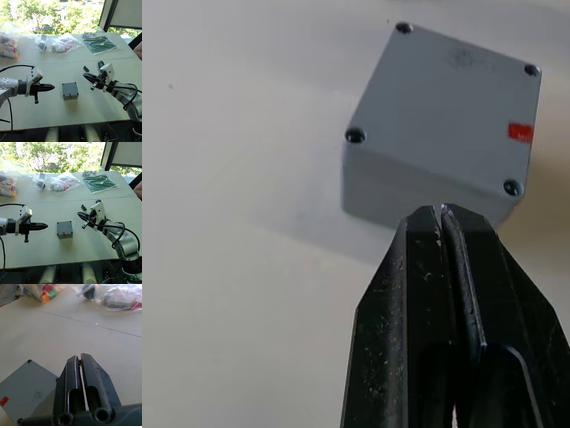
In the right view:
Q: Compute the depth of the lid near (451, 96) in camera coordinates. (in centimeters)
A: The camera is 17 cm from the lid near (451, 96).
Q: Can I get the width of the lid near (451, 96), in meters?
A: Somewhere near 0.07 m.
